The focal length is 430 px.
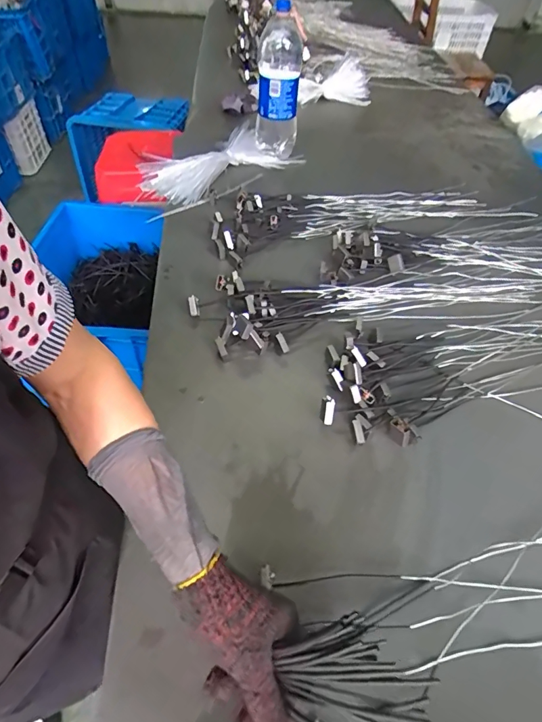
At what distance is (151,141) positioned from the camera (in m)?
1.375

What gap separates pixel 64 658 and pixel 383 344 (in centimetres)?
60.9

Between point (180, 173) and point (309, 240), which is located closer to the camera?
point (309, 240)

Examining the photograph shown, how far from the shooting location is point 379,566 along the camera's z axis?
1.683 feet

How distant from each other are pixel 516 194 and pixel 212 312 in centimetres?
82.1

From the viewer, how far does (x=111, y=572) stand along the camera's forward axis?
48.4 centimetres

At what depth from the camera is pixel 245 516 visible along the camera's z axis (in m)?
0.567

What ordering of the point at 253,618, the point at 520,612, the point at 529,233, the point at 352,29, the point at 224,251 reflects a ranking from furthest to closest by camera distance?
1. the point at 352,29
2. the point at 529,233
3. the point at 224,251
4. the point at 520,612
5. the point at 253,618

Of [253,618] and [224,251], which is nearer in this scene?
[253,618]

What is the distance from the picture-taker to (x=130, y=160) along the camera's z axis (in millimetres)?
1364

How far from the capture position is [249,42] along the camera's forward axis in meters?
1.518

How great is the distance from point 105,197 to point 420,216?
945mm

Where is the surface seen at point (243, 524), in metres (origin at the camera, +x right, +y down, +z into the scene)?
(-0.035, 0.211, 0.560)

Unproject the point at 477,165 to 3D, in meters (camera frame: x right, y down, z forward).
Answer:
(0.566, -0.537, 1.190)

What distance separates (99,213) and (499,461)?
1.269 metres

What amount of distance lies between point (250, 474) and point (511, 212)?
0.868 meters

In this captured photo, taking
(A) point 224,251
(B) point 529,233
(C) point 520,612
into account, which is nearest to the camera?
(C) point 520,612

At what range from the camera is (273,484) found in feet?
1.939

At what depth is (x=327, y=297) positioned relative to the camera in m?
0.791

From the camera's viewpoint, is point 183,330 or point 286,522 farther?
point 183,330

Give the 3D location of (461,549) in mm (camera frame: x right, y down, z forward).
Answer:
(230, 227, 526)

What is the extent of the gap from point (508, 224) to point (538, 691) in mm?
866

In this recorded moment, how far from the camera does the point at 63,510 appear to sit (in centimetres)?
37.4
